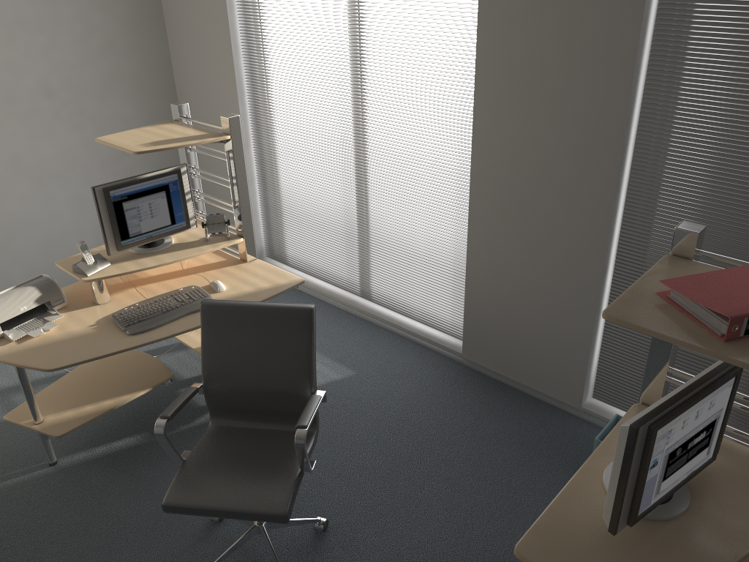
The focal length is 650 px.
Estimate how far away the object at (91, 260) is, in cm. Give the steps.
Edges: (77, 242), (108, 266)
Real span ≈ 19.8 cm
Apparent span = √((108 − 77)² + (266 − 242)²) = 39 px
Distance = focal length × real span / apparent span = 650 × 19.8 / 39 = 330.0 cm
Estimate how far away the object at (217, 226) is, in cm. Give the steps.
Edges: (201, 224), (229, 224)
Real span ≈ 15.7 cm
Apparent span = 229 − 201 = 28 px
Distance = focal length × real span / apparent span = 650 × 15.7 / 28 = 364.5 cm
